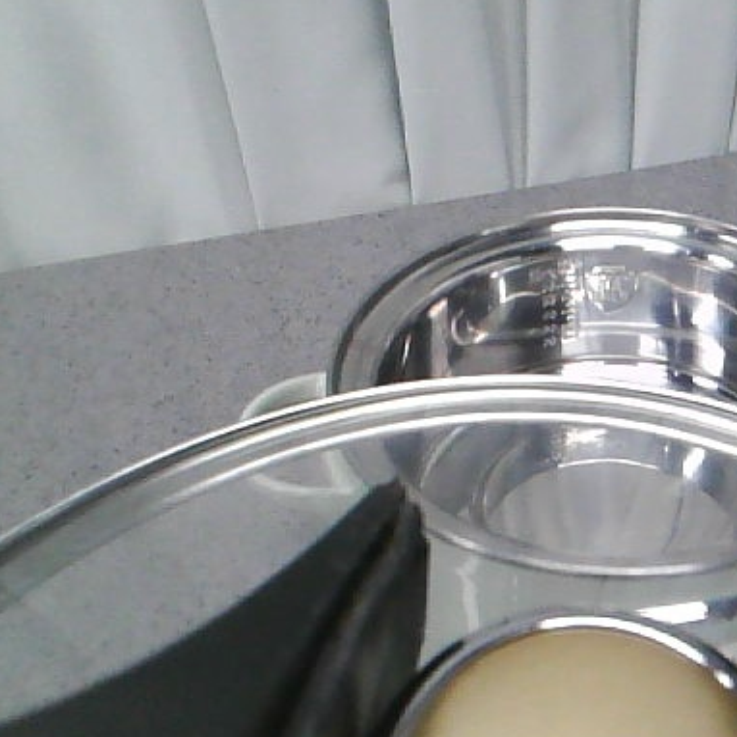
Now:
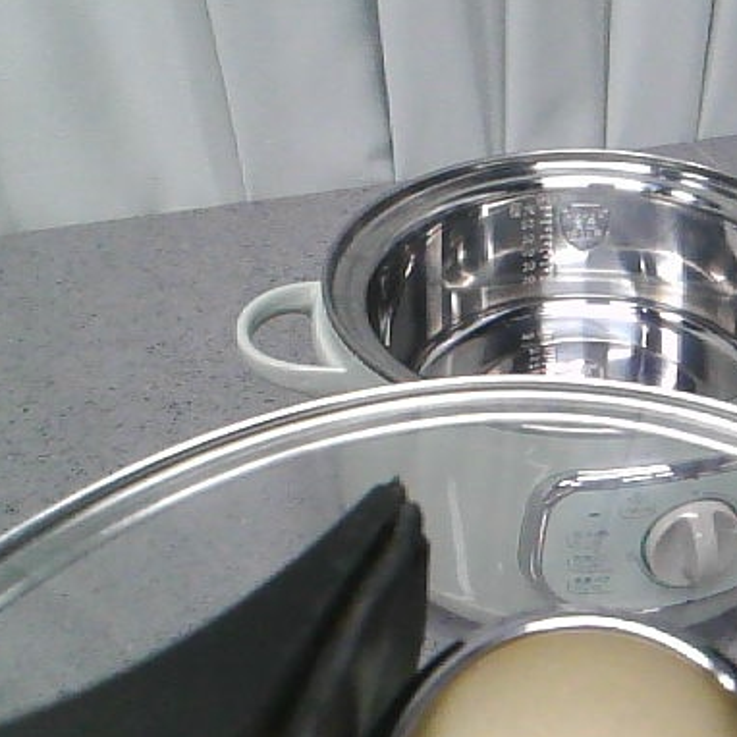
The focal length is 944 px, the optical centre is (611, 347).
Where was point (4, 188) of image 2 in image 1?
[8, 223]
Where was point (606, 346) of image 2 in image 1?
hidden
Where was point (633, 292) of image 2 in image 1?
[664, 354]
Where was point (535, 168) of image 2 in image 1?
[557, 229]
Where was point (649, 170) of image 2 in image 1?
[682, 232]
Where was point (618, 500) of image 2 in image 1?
hidden
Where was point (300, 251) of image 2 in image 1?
[312, 288]
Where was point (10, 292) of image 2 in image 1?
[15, 337]
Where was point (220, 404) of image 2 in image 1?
hidden
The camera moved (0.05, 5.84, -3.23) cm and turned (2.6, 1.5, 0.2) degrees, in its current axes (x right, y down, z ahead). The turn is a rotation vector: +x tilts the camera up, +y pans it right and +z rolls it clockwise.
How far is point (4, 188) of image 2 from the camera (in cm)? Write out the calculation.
In image 1: (8, 223)
Lens distortion: small
With the camera's turn undone = (8, 223) rotated by (-2.6, -1.5, -0.2) degrees = (-25, 267)
Shift in y = 267 - 188 = 79 px
Pixels from centre = 267 - 347 = -80 px
Depth = (focal length · move down - pixels from centre · move ahead) / shift = (944 · 5.84 - (-80) · (-3.23)) / 79 = (5512.96 - 258.4) / 79 = 5254.56 / 79 = 66.5 cm
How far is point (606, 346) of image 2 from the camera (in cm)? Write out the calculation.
In image 1: hidden, so can't triangulate
Depth by eye ≈ 52.4 cm
